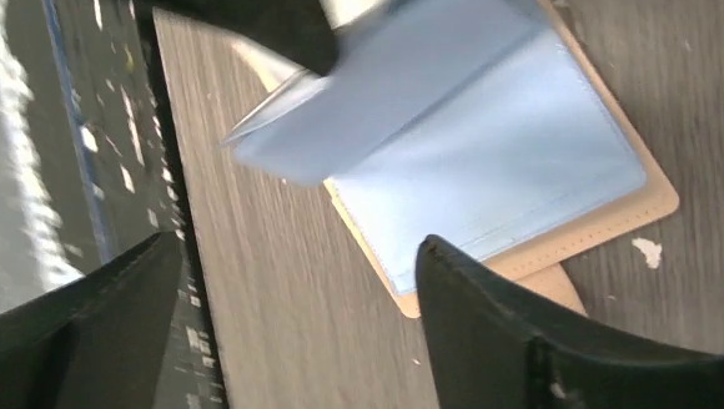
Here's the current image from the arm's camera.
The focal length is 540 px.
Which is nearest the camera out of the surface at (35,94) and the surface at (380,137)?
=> the surface at (380,137)
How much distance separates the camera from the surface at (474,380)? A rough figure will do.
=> 4 in
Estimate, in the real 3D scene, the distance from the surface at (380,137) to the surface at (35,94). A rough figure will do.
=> 8 in
